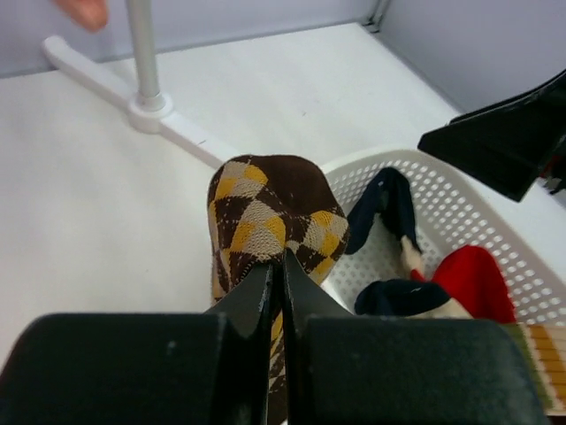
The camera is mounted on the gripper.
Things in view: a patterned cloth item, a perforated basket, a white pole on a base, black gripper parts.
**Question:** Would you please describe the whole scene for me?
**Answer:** A dark gripper is holding a brown, yellow and cream checked piece of fabric above a white surface. To the right is a white perforated basket with dark and red cloth items inside. A white pole on a base stands in the background, near a pale grey wall or partition.

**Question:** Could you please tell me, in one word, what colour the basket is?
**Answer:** White

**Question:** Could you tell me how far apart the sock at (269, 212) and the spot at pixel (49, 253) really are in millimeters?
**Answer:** 310

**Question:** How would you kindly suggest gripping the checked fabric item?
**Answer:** Pinch it gently but firmly.

